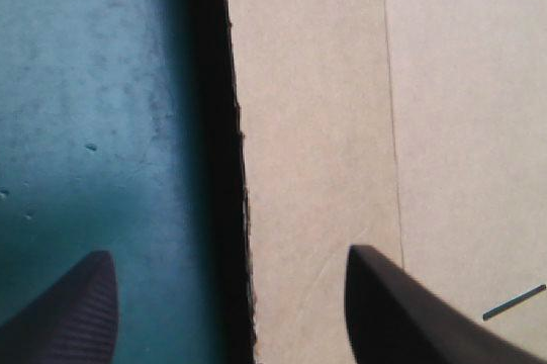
### Sideways move to line up with the board at 332,138, please. Roughly is fine. Write numbers in words.
right four centimetres

### How far from the camera would you say the board at 332,138 is? Roughly is fine. Write numbers in words.
twenty-one centimetres

